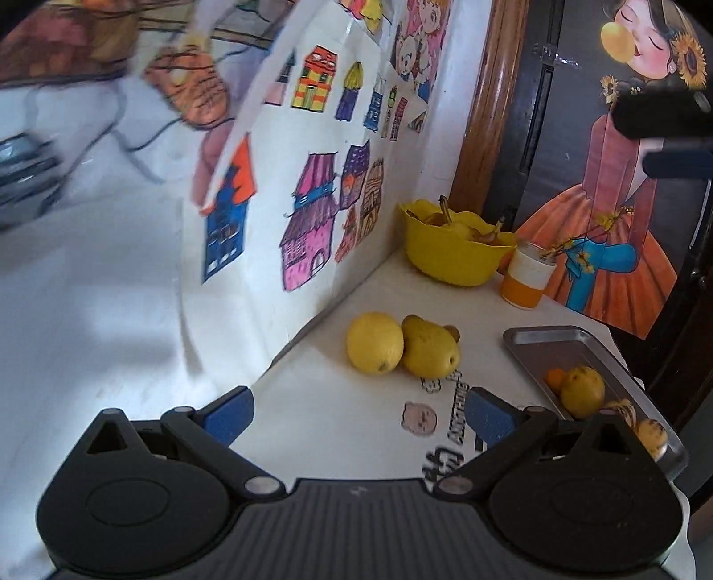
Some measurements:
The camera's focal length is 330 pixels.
(1) Measure how far the yellow fruit near (582, 391) and the metal tray near (575, 344) are from each other.
a. 7.8 inches
b. 14.8 inches
Solution: a.
(2) Measure how far the dark door near (579, 134) and the yellow pear near (430, 346) are from each other.
a. 59.4 inches
b. 15.4 inches
c. 30.2 inches
d. 116.7 inches
Solution: c.
(3) Measure how far the yellow lemon near (374, 341) and pixel (359, 188) are from each other.
a. 2.9 inches
b. 12.0 inches
c. 1.4 inches
d. 5.9 inches
Solution: d.
(4) Measure how far the jar near (526, 277) and the yellow bowl near (450, 259) are from each other.
a. 5.5 inches
b. 9.4 inches
Solution: a.
(5) Measure how far pixel (334, 180) and the white table near (339, 415) are from each other.
a. 7.5 inches
b. 1.9 inches
c. 3.7 inches
d. 0.9 inches
Solution: a.
